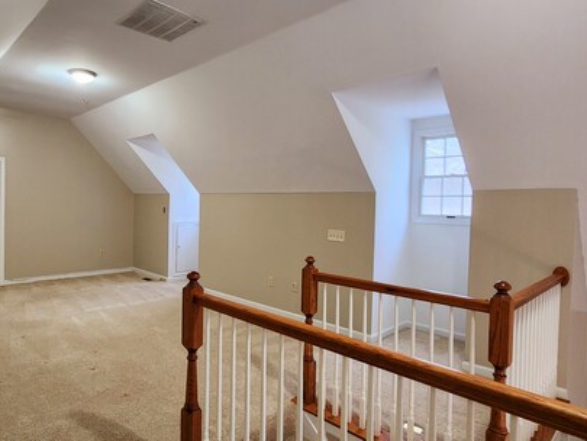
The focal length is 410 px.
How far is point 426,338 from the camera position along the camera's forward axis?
4237mm

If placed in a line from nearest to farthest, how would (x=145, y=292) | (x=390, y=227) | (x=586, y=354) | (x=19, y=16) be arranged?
(x=19, y=16) → (x=586, y=354) → (x=390, y=227) → (x=145, y=292)

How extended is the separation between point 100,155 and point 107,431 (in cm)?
537

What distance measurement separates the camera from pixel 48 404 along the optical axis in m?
2.43

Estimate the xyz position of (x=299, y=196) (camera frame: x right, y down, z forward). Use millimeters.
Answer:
(35, -267, 4584)

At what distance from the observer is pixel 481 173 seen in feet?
10.6

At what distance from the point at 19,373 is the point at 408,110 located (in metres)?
3.96

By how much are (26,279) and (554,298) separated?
21.1 feet

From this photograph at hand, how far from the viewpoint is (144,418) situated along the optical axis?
2.38 m

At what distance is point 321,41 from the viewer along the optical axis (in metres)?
2.92

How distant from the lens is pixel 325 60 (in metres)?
3.06

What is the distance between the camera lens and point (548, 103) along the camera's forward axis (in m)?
2.61

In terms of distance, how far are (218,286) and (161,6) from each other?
12.5 ft

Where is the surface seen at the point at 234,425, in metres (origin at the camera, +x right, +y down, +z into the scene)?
(-0.27, 0.89, 1.75)

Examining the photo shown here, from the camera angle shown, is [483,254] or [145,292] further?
[145,292]

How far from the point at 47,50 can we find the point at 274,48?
194cm

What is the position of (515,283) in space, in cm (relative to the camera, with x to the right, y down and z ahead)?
(159, 46, 325)

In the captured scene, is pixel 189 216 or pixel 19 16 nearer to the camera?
pixel 19 16

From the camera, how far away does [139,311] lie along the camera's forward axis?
459 cm

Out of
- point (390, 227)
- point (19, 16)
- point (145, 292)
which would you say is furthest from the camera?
point (145, 292)

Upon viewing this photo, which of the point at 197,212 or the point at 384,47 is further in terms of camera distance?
the point at 197,212

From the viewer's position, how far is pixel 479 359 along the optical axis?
3.49 m

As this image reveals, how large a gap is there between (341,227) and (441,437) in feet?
6.96
